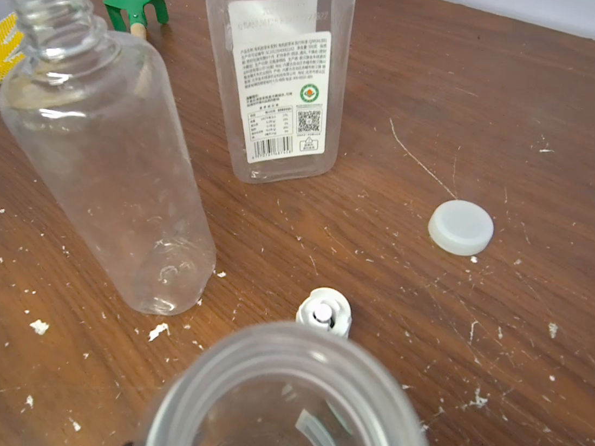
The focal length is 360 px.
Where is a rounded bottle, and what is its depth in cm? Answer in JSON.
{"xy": [104, 164], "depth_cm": 16.0}
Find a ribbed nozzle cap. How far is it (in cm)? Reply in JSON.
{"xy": [323, 313], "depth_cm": 21.9}
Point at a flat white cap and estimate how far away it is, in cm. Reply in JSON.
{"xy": [461, 227], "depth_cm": 26.6}
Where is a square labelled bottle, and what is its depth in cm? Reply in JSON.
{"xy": [277, 70], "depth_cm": 23.8}
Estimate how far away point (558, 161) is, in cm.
30.8
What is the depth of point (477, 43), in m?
0.419
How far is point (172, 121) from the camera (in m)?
0.170
